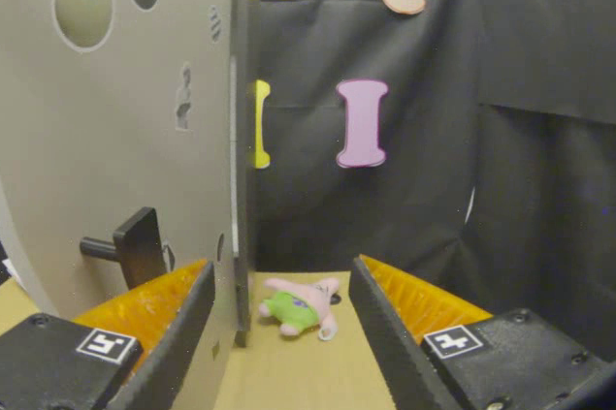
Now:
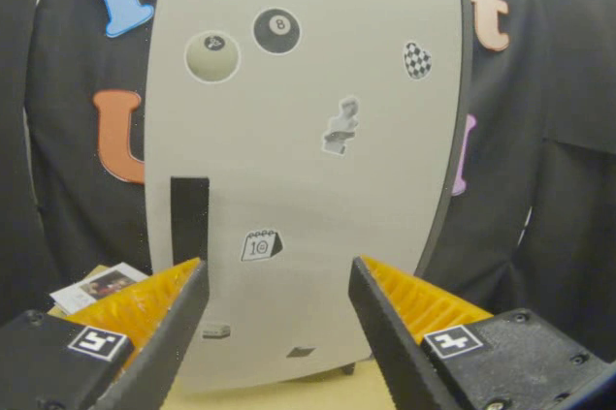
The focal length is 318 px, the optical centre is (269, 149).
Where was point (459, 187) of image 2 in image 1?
[373, 158]
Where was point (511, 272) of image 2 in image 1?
[462, 251]
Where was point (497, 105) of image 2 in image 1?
[414, 69]
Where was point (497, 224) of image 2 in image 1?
[434, 199]
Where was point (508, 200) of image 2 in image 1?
[444, 172]
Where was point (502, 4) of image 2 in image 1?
out of view
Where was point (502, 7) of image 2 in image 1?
out of view
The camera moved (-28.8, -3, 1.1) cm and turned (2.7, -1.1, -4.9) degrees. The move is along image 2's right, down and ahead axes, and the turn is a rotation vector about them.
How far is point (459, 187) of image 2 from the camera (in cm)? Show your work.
In image 1: (373, 158)
Lens distortion: too large to triangulate
Depth by eye ≈ 92.8 cm
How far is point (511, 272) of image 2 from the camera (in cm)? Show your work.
In image 1: (462, 251)
Lens distortion: too large to triangulate
Depth by eye ≈ 90.8 cm
